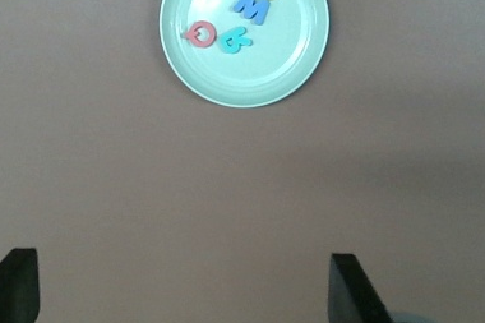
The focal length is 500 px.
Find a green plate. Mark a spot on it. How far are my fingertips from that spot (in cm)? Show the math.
Where the fingertips would meet: pixel (184, 278), depth ≈ 16.4 cm
Green plate: pixel (289, 67), depth ≈ 60.3 cm
Ahead = object depth − fingertip depth = 60.3 − 16.4 = 43.9 cm
Right of the fingertips ≈ 9.9 cm
Down from the fingertips ≈ -9.1 cm
Total distance = √(ahead² + right² + down²) = √(43.9² + 9.9² + (-9.1)²) = 45.9 cm
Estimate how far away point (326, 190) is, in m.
0.631
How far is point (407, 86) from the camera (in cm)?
60.6
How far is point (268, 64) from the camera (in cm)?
60.8
